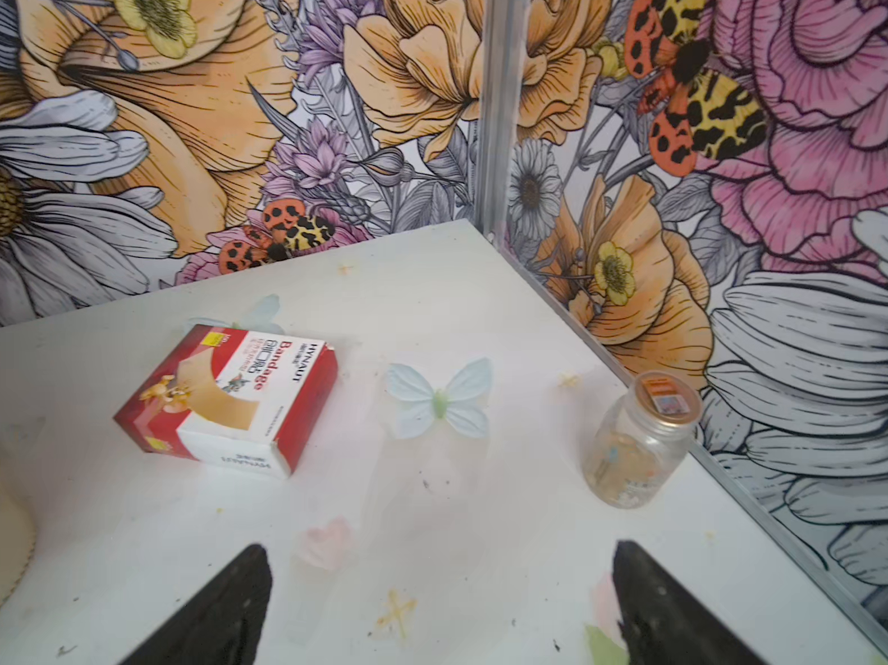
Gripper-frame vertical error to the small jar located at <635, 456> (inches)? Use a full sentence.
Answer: The up/down move of the end effector in its own frame that lines it up with the small jar located at <635, 456> is 3.1 inches down.
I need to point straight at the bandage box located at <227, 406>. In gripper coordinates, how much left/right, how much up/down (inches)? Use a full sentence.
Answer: In the gripper frame, pointing the fingers straight at the bandage box located at <227, 406> calls for a shift of 6.5 inches left and 3.2 inches down.
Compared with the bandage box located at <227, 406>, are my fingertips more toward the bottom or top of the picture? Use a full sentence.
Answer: The fingertips are nearer the bottom of the picture than the bandage box located at <227, 406>.
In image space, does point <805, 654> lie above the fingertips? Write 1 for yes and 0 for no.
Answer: 0.
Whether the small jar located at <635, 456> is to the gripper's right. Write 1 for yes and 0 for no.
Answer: 1
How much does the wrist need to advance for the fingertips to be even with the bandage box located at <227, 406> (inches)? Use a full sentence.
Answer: Along the gripper's pointing direction, the bandage box located at <227, 406> lies ahead of the fingertips by 6.9 inches.
